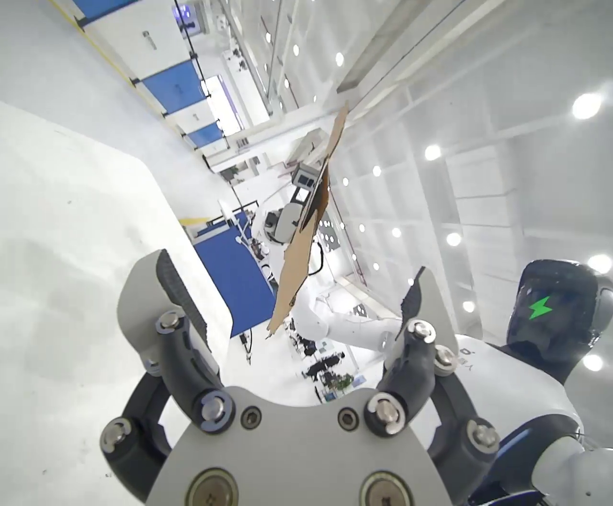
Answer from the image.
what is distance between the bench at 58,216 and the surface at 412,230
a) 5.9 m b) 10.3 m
b)
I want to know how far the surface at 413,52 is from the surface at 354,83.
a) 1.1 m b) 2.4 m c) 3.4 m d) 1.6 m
c)
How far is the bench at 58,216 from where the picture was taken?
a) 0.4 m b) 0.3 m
b)
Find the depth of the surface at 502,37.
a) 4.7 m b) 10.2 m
a)
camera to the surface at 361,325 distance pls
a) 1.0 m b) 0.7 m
b)
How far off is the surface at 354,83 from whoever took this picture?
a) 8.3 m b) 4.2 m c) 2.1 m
a)
